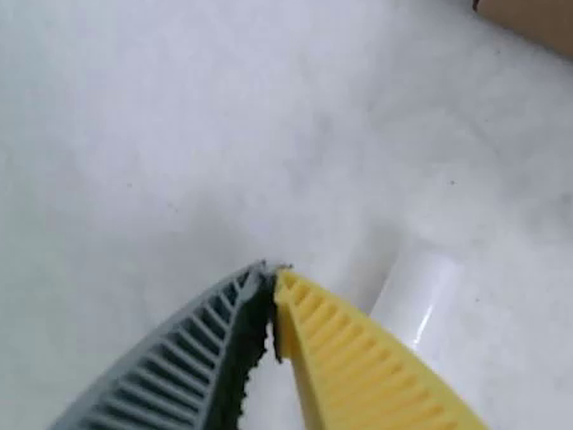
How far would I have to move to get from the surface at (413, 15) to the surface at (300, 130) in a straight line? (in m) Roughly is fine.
Around 0.06 m

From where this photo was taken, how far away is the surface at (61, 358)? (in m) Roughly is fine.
Around 0.19 m

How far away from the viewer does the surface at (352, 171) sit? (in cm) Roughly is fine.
Around 18 cm

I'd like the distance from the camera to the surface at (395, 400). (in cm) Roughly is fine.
Around 10 cm

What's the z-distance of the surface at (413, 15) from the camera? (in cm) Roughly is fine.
Around 19 cm

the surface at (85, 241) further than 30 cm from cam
No

